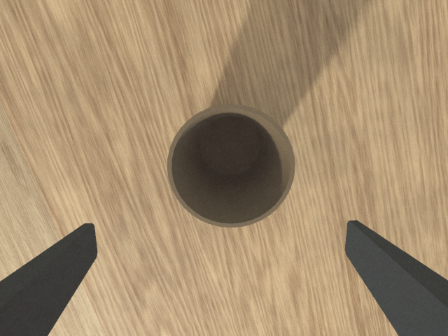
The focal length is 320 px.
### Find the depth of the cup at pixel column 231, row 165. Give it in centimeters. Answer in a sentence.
It's 29.0 centimeters away.

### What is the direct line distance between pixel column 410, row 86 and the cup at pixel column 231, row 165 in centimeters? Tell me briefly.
Somewhere around 16.6 centimeters.

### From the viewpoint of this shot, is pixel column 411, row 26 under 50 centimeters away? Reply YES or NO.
YES

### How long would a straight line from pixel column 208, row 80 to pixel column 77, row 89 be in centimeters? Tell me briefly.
About 11.3 centimeters apart.

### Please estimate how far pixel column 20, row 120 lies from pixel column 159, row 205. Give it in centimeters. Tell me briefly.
Looks like 14.3 centimeters.

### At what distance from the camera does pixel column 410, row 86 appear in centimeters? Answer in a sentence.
It's 27.4 centimeters away.

